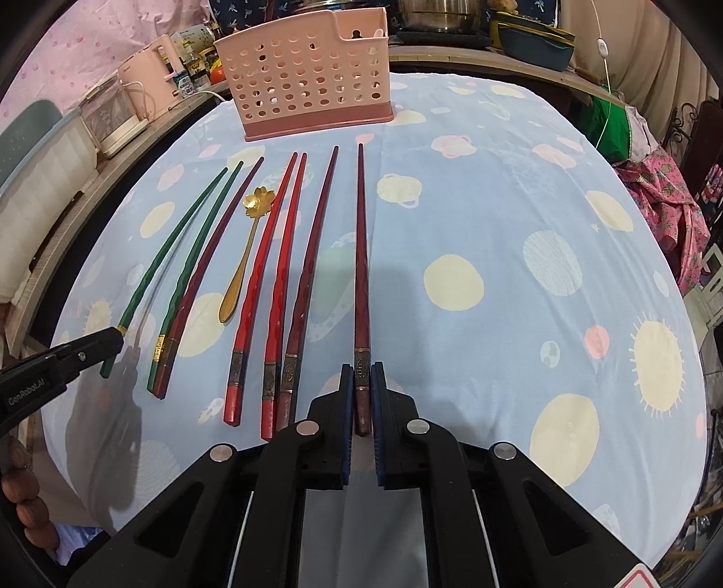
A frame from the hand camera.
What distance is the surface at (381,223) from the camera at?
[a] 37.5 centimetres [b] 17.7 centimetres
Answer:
[b]
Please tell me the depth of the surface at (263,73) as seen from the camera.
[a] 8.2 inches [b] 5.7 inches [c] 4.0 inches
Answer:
[a]
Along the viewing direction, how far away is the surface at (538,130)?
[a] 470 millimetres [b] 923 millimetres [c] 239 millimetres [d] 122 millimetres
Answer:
[c]
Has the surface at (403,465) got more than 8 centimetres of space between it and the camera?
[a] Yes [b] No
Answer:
[b]
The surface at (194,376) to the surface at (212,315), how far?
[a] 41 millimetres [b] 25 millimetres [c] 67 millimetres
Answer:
[a]
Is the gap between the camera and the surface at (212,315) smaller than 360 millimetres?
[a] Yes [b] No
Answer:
[a]
